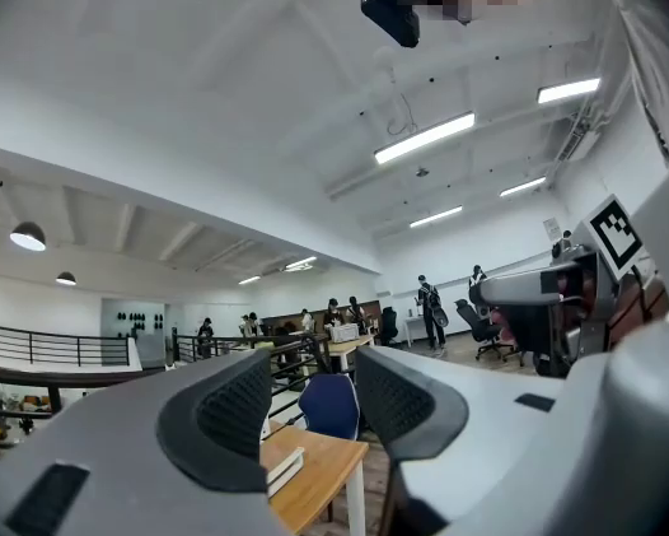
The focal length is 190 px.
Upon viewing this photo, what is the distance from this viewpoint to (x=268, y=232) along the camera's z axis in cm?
195.7

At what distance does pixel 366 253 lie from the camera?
4785 millimetres

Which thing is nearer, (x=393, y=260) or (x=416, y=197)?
(x=416, y=197)

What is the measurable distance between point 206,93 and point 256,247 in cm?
427.5

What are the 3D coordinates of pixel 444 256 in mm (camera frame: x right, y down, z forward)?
(3053, -286, 5009)

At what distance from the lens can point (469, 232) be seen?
15.522 ft

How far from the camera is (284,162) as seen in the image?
252.6 centimetres

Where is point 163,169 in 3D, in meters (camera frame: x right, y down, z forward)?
(-1.298, -0.742, 1.029)

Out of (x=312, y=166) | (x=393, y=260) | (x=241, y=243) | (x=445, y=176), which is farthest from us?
(x=393, y=260)

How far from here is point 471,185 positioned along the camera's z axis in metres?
3.877

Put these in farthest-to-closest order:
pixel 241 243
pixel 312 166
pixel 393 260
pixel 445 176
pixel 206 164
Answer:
1. pixel 393 260
2. pixel 241 243
3. pixel 445 176
4. pixel 312 166
5. pixel 206 164

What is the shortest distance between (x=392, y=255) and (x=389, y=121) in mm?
3861

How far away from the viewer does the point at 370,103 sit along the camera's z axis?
202.4 cm

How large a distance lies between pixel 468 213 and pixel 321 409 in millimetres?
5808

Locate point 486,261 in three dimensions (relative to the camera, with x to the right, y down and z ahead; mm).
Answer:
(4065, -116, 4497)

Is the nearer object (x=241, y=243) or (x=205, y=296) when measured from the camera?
(x=241, y=243)

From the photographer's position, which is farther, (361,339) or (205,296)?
(205,296)

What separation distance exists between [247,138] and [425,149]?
271.0cm

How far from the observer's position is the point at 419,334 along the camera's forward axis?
5.108 meters

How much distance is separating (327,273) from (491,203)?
528.2 centimetres

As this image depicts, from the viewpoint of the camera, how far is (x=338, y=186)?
339.1 cm

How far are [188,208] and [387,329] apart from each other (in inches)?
204.55

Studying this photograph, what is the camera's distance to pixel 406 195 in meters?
4.048
